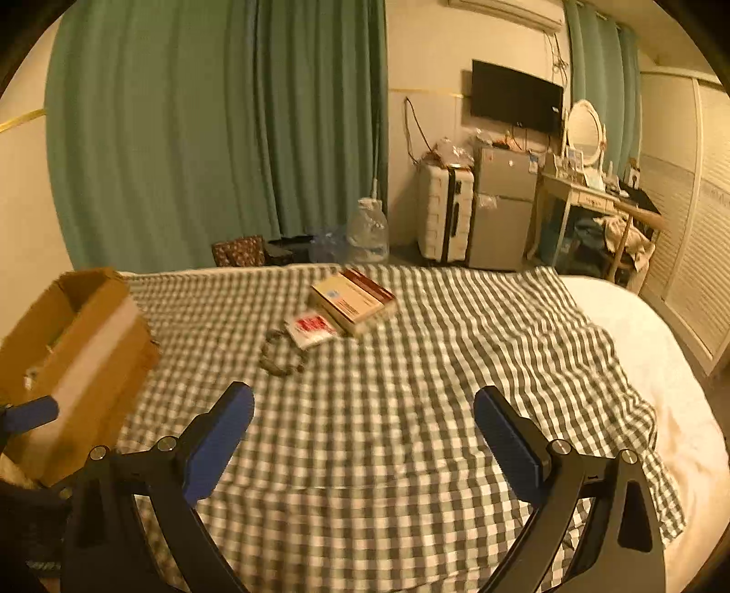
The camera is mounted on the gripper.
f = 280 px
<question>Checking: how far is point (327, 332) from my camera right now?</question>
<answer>It's 36.3 cm away.</answer>
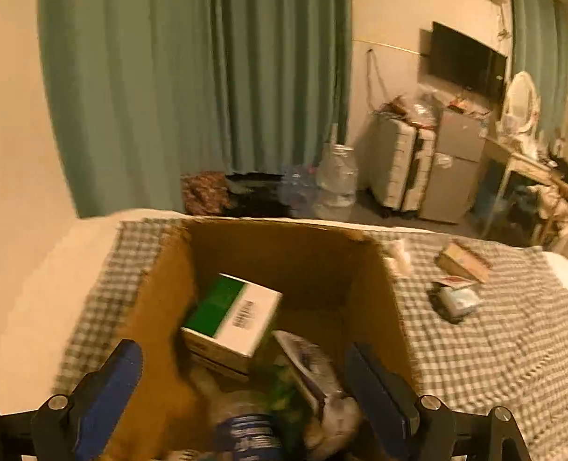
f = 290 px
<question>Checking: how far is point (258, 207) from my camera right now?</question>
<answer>It's 165.8 cm away.</answer>
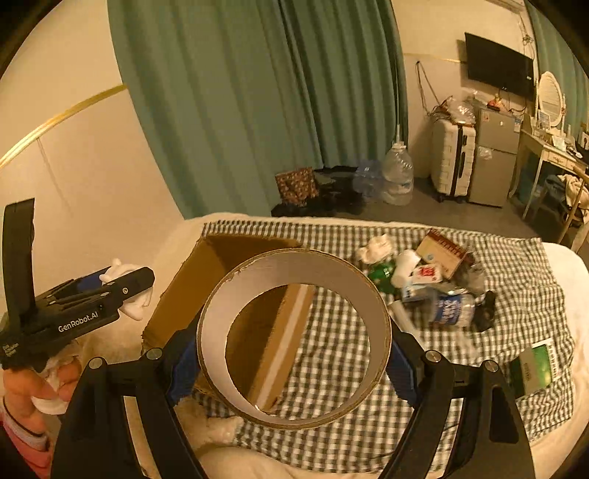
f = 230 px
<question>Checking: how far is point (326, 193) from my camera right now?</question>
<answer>It's 170.1 cm away.</answer>
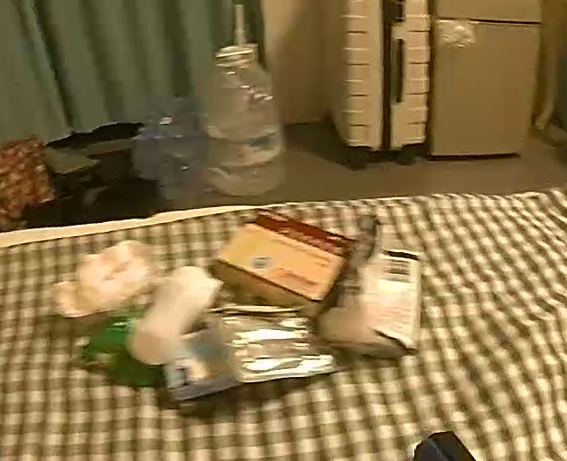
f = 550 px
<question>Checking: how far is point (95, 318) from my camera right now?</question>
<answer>It's 42.2 cm away.</answer>
